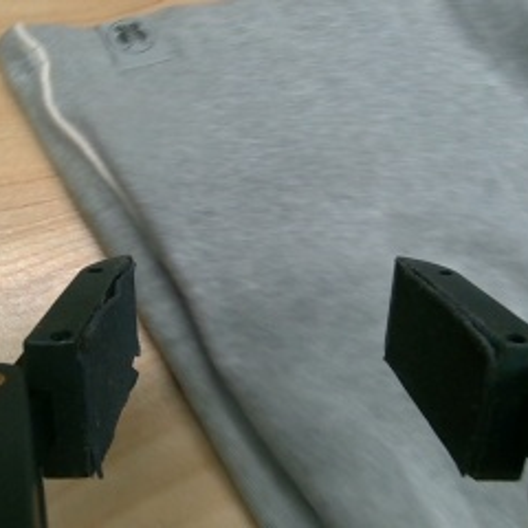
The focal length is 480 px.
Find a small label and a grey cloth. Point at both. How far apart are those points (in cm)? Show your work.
Small label: pixel (135, 47), depth ~ 17.0 cm
Grey cloth: pixel (320, 137), depth ~ 17.0 cm
Gap across the image ~ 7.3 cm
Depth gap = 17.0 - 17.0 = 0.0 cm
Distance = sqrt(gap across the image**2 + depth gap**2) = sqrt(7.3**2 + 0.0**2) = 7.3 cm
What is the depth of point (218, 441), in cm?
11.5
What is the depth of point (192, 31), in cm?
17.9
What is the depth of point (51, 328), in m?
0.069
